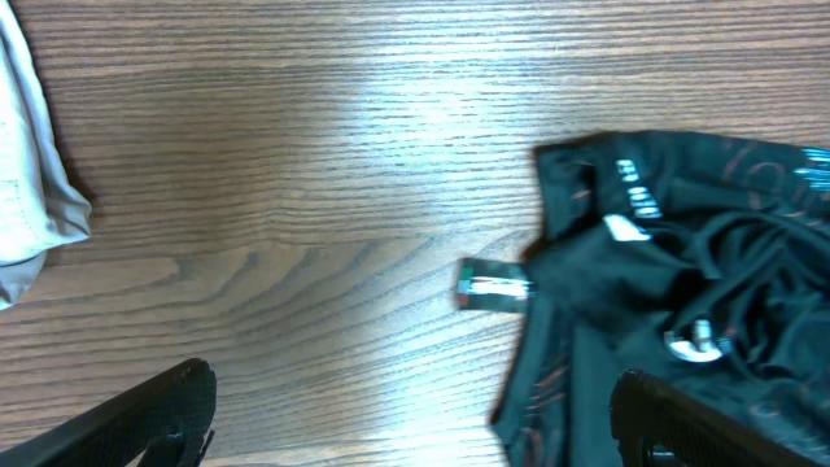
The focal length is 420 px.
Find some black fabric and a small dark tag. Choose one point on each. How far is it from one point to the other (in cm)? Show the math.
Black fabric: pixel (730, 265), depth: about 25.1 cm
Small dark tag: pixel (494, 286), depth: about 24.4 cm
Difference in the image plane: about 14.5 cm
Depth difference = 25.1 - 24.4 = 0.7 cm
Distance = sqrt(difference in the image plane^2 + depth difference^2) = sqrt(14.5^2 + 0.7^2) = 14.5 cm
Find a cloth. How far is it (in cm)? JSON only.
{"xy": [44, 209], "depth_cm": 17.1}
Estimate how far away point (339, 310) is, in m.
0.23
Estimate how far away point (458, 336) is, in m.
0.25
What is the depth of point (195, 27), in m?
0.19
